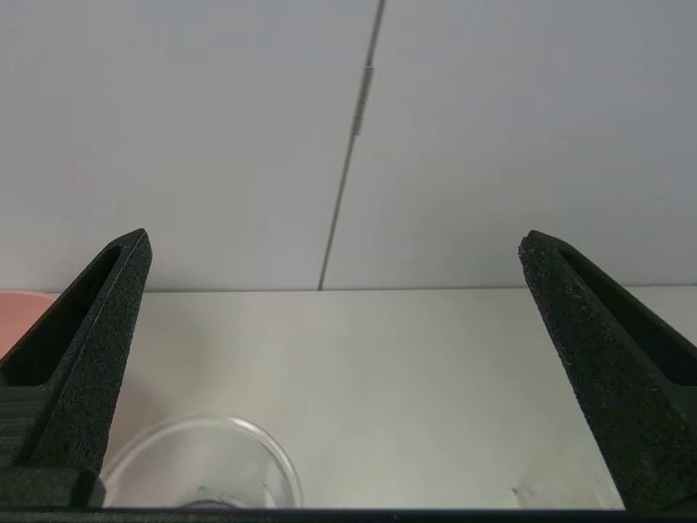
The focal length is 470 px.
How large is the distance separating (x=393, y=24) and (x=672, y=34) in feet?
0.602

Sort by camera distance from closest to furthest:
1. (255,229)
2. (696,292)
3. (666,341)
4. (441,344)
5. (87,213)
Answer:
(666,341) < (87,213) < (255,229) < (441,344) < (696,292)

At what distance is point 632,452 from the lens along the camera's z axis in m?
0.084

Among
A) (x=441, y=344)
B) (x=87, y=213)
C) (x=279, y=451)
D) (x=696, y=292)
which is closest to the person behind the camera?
(x=279, y=451)

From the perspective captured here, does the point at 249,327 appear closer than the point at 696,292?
Yes

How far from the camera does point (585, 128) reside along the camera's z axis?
35.3 cm

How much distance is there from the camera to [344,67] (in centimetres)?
28.0

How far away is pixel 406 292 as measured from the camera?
1.413 feet

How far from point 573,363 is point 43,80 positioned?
28.5cm

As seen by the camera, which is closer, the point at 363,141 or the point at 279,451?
the point at 279,451

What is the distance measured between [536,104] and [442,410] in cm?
22.4

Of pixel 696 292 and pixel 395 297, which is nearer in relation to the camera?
pixel 395 297

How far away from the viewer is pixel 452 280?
44.7 centimetres

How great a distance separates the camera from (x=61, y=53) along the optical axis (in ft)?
0.771

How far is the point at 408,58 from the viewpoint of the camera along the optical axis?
0.286 m

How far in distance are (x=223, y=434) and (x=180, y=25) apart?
0.688 ft

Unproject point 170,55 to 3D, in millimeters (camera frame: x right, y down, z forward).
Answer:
(-99, -115, 250)

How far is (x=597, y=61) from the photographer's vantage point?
31.7cm

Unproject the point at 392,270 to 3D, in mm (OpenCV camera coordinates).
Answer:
(37, 8, 420)

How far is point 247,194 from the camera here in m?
0.328

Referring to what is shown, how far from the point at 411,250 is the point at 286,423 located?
0.578 feet

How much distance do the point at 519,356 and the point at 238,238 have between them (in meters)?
0.249

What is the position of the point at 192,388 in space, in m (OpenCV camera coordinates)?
(-0.112, 0.091, 0.323)
